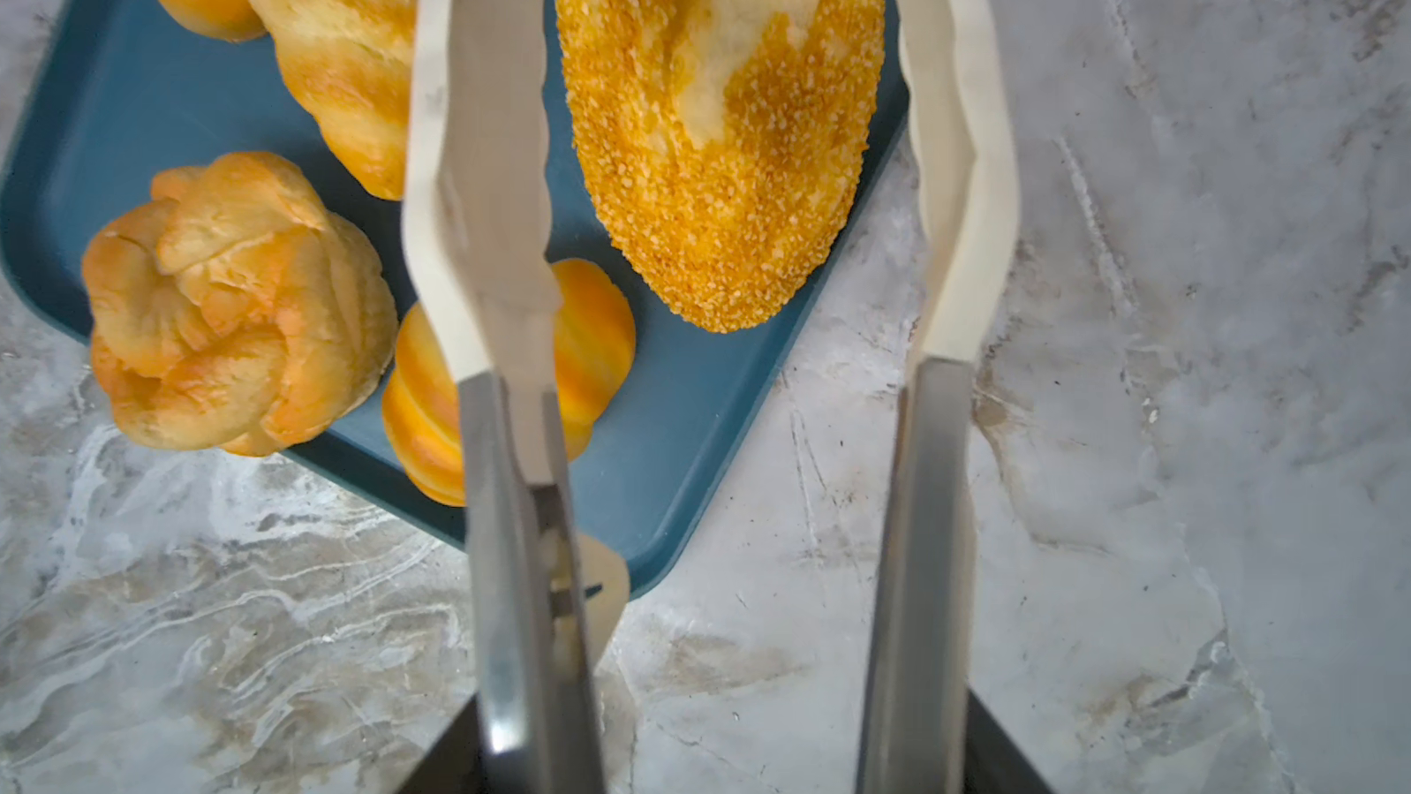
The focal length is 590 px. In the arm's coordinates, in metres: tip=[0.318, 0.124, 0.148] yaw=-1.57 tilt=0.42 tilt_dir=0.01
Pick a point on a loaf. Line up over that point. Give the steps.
Loaf: pixel (237, 293)
Where the gripper would land: (728, 460)
Offset right in the picture: about -0.150 m
Offset up in the picture: about 0.054 m
Picture right, in the arm's axes = (cos(yaw), sin(yaw)) = (cos(-1.57), sin(-1.57)) = (0.001, -1.000)
Picture up, in the arm's axes = (-sin(yaw), cos(yaw)) = (1.000, 0.001)
Move = offset right * picture right + offset up * picture up = -0.150 * (0.001, -1.000) + 0.054 * (1.000, 0.001) = (0.054, 0.150) m
Target = tip + move = (0.318, 0.124) + (0.054, 0.150) = (0.372, 0.274) m
Length of the move = sqrt(0.054^2 + 0.150^2) = 0.159 m
Lined up before the move (within 0.02 m)? 0.159 >= 0.02, so no
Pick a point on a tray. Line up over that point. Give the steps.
Tray: pixel (149, 98)
Where the gripper would land: (728, 460)
Offset right in the picture: about -0.211 m
Offset up in the picture: about 0.120 m
Picture right, in the arm's axes = (cos(yaw), sin(yaw)) = (cos(-1.57), sin(-1.57)) = (0.001, -1.000)
Picture up, in the arm's axes = (-sin(yaw), cos(yaw)) = (1.000, 0.001)
Move = offset right * picture right + offset up * picture up = -0.211 * (0.001, -1.000) + 0.120 * (1.000, 0.001) = (0.120, 0.211) m
Target = tip + move = (0.318, 0.124) + (0.120, 0.211) = (0.438, 0.335) m
Length of the move = sqrt(0.120^2 + 0.211^2) = 0.243 m
Lined up before the move (within 0.02 m)? 0.243 >= 0.02, so no
